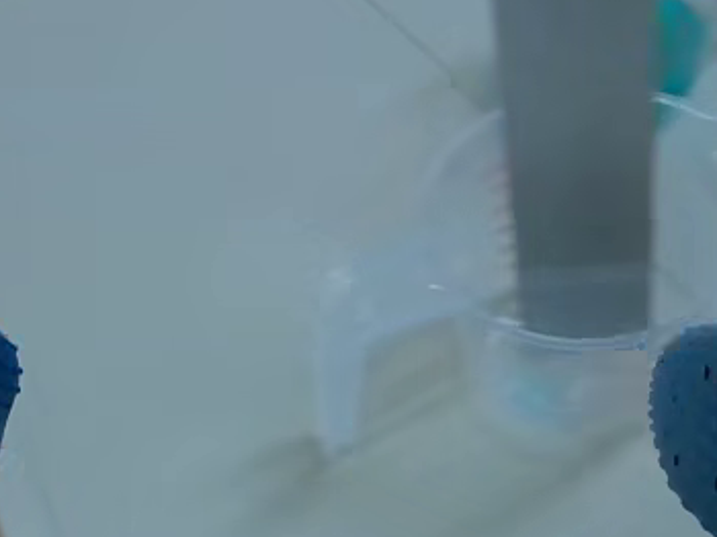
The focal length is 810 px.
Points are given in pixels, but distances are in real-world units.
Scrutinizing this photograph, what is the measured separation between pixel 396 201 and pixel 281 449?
0.400ft

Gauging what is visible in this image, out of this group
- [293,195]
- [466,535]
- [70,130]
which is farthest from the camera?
[70,130]

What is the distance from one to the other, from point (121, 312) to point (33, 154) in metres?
0.120

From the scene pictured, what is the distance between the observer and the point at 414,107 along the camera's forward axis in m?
0.384

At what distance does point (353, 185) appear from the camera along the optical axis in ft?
1.188

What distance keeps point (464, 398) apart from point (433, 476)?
0.032m

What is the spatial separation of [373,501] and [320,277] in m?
0.099

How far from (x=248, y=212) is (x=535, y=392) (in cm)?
14.8

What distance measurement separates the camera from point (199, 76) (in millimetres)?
418

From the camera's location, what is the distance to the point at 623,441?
27.9cm

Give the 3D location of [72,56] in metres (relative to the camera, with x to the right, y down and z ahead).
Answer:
(-0.159, -0.118, 0.443)

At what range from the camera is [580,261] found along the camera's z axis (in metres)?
0.209

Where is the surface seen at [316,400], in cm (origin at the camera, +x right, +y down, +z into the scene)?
(-1.6, 5.0, 30.0)

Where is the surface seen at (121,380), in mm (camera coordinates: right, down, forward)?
(-95, 45, 312)

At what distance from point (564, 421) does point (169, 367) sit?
0.491 feet

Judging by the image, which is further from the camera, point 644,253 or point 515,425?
point 515,425

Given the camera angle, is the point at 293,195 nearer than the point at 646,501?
No

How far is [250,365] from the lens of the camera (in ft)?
1.024

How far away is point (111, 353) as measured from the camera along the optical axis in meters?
0.320

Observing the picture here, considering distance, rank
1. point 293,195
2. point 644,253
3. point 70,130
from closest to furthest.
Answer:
point 644,253 → point 293,195 → point 70,130

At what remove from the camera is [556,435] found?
0.931 feet

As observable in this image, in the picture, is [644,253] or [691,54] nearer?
[644,253]

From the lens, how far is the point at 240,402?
0.303 metres
